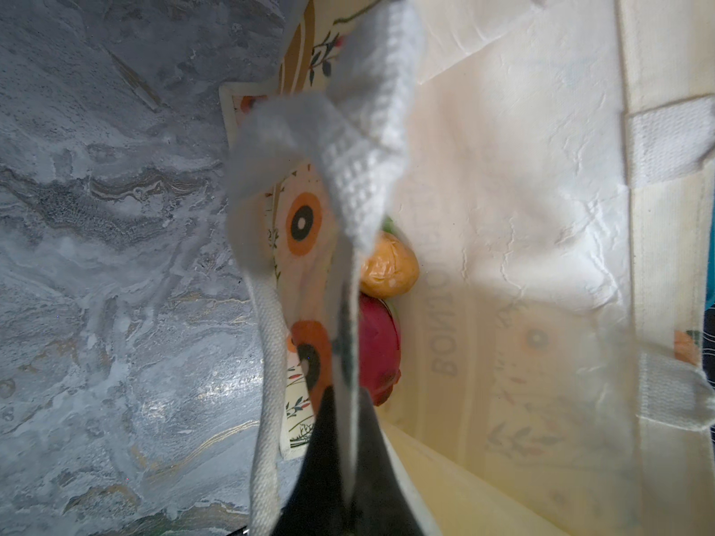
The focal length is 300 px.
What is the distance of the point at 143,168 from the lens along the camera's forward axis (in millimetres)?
257

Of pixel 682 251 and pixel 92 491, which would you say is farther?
pixel 92 491

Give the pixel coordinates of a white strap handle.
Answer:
(346, 138)

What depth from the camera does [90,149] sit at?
0.240 metres

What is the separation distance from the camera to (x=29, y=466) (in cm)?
24.2

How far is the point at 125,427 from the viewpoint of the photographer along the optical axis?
26.8cm

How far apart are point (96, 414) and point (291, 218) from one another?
0.274m

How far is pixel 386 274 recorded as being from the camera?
0.864ft

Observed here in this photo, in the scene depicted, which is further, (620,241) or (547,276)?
(547,276)

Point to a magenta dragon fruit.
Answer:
[376, 348]

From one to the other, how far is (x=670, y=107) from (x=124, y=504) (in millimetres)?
483

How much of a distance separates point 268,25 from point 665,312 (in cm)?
40.7

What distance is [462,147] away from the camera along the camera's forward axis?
0.232 m

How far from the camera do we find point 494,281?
10.31 inches

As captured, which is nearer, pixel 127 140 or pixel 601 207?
pixel 601 207

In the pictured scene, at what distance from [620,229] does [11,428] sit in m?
0.475

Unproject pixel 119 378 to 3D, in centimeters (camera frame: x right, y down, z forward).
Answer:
(-21.0, 9.0, 26.3)

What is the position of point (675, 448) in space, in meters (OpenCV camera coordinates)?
(0.212, 0.112, 0.211)

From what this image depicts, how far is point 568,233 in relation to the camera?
226 millimetres
